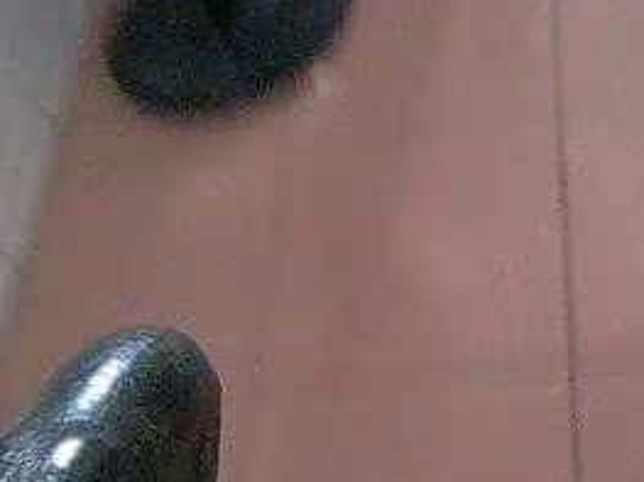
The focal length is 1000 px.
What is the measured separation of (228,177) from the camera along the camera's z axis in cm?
107.0

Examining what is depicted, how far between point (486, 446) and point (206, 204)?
0.406 meters

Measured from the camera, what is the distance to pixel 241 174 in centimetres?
106.6

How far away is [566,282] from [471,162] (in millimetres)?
170

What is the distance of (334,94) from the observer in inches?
43.02

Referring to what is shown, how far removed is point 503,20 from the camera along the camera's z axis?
3.519 feet

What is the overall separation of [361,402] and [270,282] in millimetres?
164

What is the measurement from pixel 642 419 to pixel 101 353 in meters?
0.754

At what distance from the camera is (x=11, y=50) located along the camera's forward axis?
106.6cm

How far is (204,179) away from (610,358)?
0.477 meters

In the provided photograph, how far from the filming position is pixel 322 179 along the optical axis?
102.3cm

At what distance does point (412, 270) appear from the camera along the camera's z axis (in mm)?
922

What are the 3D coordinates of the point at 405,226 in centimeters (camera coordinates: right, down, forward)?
(8.1, -1.3, 95.1)

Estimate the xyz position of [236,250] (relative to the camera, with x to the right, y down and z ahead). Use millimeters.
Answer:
(-81, 11, 1005)

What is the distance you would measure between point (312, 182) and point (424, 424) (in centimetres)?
29.9

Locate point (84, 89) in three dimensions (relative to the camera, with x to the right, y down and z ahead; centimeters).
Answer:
(-26.3, -16.9, 120.4)

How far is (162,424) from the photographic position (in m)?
0.087

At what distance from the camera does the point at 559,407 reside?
2.654 feet
